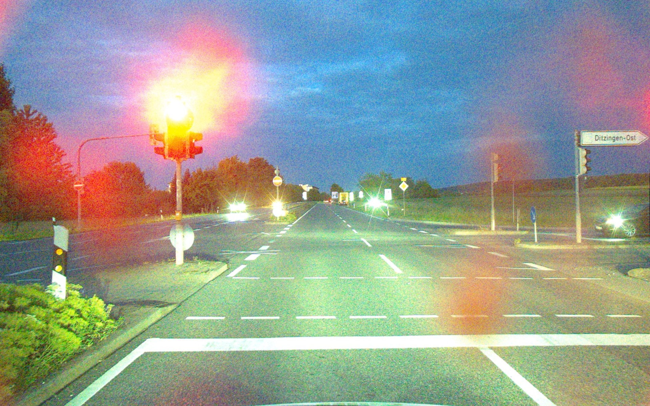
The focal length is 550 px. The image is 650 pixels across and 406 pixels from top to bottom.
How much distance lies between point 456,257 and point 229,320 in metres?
9.54

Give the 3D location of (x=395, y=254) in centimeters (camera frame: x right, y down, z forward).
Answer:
(189, 151, 1582)

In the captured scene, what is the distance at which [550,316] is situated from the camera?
7.31m

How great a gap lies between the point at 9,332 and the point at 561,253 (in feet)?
52.0

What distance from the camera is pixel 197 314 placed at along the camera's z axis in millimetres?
7373

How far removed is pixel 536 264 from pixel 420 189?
33.5 meters

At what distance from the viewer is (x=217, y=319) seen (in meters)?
7.12

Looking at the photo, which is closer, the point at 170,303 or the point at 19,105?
the point at 170,303

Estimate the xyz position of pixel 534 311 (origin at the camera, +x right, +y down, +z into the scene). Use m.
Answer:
(2.85, 1.50, 7.65)

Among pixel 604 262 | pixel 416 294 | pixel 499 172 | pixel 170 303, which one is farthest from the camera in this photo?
pixel 499 172

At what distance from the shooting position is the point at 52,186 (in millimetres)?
39008

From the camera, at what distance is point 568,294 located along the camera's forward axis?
9.18m

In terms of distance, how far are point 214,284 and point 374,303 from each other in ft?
11.1

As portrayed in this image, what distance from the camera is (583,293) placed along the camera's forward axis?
30.7ft

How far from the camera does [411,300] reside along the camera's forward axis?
850 cm

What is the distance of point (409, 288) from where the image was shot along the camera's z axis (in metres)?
9.66

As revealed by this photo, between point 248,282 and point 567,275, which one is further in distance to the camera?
point 567,275

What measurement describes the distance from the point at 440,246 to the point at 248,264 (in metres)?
7.97

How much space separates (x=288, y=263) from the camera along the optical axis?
13624mm

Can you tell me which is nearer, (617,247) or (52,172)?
(617,247)

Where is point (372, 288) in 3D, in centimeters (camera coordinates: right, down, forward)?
(74, 149, 962)

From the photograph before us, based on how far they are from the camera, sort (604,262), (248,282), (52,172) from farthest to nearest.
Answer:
1. (52,172)
2. (604,262)
3. (248,282)

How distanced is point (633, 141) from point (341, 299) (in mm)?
15158
